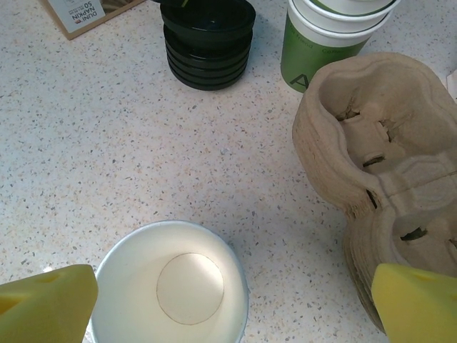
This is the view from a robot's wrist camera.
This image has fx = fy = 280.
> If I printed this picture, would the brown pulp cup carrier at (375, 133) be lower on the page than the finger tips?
no
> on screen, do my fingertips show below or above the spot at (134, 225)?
below
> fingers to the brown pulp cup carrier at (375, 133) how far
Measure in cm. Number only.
20.5
